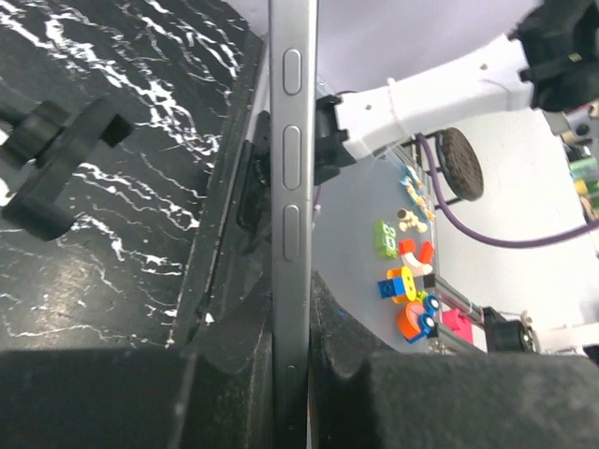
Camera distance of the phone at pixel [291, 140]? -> Approx. 81 millimeters.
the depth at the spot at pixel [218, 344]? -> Approx. 77 millimeters.
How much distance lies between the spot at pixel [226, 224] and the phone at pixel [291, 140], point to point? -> Approx. 427 millimeters.
